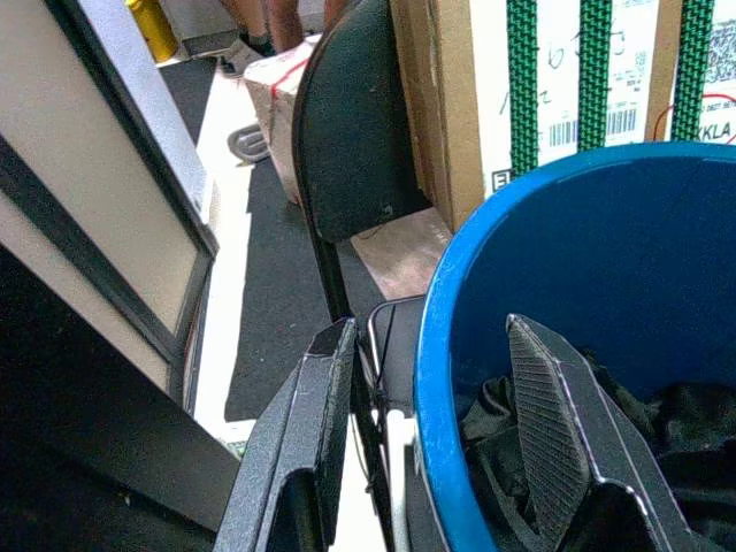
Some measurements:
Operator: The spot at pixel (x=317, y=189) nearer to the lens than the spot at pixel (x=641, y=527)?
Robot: no
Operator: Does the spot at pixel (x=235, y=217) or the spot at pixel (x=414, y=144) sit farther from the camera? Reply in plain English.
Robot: As for the spot at pixel (x=235, y=217) and the spot at pixel (x=414, y=144), the farther away is the spot at pixel (x=235, y=217).
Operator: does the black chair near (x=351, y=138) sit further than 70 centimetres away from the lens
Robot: no
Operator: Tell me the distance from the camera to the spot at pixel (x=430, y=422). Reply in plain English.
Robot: Looking through the camera, the spot at pixel (x=430, y=422) is about 16.1 centimetres away.
